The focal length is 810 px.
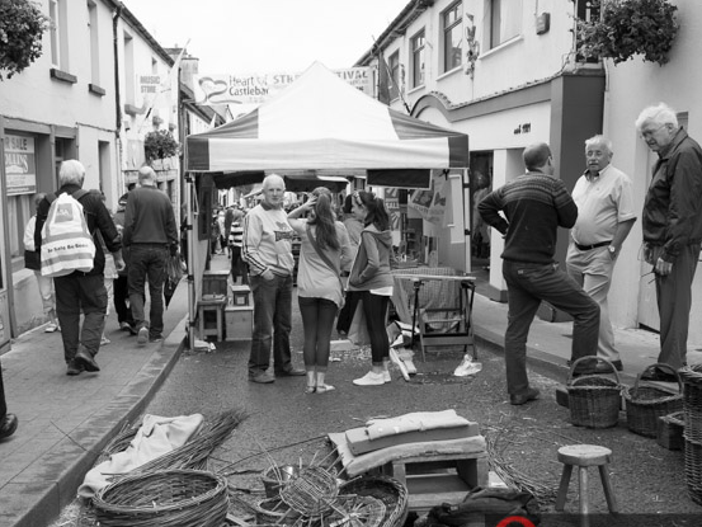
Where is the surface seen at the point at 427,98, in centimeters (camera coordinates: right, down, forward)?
(165, -358, 1775)

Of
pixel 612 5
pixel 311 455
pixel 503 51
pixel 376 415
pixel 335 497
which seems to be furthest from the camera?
pixel 503 51

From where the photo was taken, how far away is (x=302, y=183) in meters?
15.4

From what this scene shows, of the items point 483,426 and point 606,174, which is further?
point 606,174

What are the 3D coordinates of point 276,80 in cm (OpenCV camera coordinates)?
(-174, -425, 1896)

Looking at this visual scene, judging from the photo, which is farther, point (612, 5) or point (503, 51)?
point (503, 51)

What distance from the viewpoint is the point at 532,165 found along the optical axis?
6.58m

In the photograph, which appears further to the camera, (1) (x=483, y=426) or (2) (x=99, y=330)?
(2) (x=99, y=330)

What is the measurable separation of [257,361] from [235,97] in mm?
12302

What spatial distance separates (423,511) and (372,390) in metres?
3.11

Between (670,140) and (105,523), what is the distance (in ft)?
16.2

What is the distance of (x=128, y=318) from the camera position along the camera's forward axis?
9.86 metres

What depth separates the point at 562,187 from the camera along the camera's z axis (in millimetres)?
6362

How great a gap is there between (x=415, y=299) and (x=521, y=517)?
4868 millimetres

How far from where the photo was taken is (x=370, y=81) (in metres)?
21.5

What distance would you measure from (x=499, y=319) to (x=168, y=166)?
41.6 ft

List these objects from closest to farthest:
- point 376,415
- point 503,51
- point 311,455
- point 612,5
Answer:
point 311,455 < point 376,415 < point 612,5 < point 503,51

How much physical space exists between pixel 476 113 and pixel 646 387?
933 centimetres

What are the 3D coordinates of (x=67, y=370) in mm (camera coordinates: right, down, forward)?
(-2551, 961, 7256)

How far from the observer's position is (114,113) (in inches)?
626

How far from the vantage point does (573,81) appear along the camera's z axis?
9.89 meters

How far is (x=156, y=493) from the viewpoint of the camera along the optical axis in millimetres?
4260

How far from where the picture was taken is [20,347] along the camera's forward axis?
864 cm
